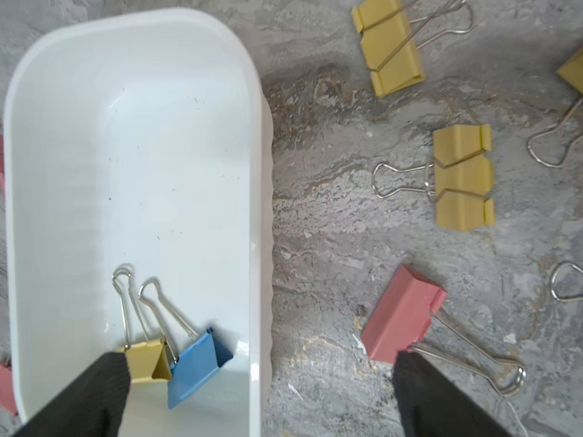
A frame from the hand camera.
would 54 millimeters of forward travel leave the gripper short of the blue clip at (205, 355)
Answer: Yes.
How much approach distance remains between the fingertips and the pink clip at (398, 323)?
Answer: 62 millimeters.
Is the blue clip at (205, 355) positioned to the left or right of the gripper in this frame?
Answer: Left.
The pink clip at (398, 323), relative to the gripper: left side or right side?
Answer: Right.
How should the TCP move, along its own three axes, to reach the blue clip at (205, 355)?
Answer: Left 40 millimeters, down 100 millimeters and forward 80 millimeters.
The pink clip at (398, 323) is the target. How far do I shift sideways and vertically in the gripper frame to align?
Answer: Right 75 millimeters and down 50 millimeters.
